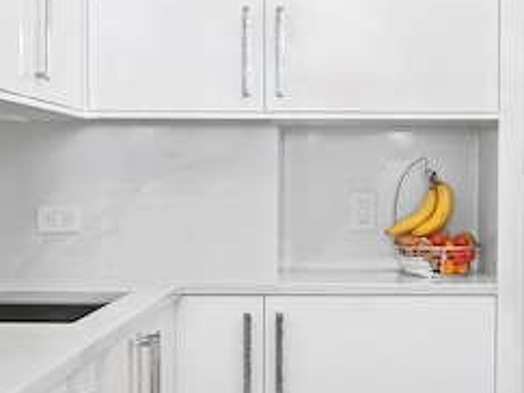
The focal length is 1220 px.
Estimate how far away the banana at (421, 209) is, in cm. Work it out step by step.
Edges: (436, 172), (392, 238)
Physical span ≈ 22.6 cm
Span in the image = √((436 − 392)² + (238 − 172)²) = 79 px
Depth = focal length × physical span / span in the image = 1220 × 22.6 / 79 = 349.0 cm
